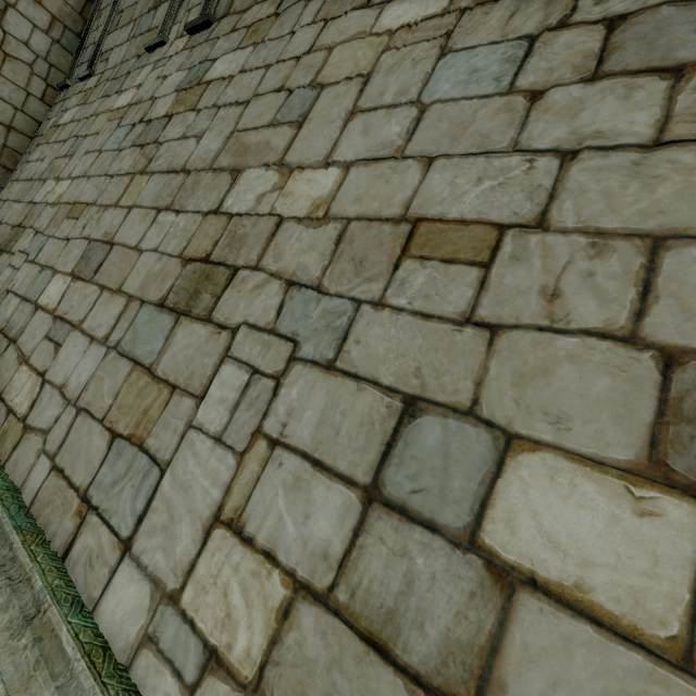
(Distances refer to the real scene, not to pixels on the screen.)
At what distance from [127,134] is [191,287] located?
9.41 ft

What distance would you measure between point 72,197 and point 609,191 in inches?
187

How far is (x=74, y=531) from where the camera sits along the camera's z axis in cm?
175

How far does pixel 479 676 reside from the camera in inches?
34.5

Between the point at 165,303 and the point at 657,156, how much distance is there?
2.38 meters

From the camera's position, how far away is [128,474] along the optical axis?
1.73 m

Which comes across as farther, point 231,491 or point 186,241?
point 186,241

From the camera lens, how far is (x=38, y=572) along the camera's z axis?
161 centimetres

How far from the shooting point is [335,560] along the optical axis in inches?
44.8

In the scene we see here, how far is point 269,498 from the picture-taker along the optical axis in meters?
1.33

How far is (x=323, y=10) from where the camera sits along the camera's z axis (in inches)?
107

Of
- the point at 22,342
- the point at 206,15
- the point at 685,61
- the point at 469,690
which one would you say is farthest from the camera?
the point at 206,15

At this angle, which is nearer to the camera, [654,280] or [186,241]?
[654,280]

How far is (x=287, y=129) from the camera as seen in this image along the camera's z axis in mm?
2271

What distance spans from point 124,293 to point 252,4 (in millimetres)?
3283

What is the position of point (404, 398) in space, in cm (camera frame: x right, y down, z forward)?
(20, 18, 124)

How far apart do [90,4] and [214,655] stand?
10.1m

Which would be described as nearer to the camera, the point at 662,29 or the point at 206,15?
the point at 662,29

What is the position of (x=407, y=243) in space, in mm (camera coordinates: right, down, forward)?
(253, -449, 1488)

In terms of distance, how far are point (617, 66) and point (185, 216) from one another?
96.8 inches

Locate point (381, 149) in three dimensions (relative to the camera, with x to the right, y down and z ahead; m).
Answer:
(0.17, -1.02, 1.78)

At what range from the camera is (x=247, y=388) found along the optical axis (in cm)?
160

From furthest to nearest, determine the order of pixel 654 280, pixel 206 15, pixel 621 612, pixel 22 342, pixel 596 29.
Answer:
pixel 206 15 → pixel 22 342 → pixel 596 29 → pixel 654 280 → pixel 621 612
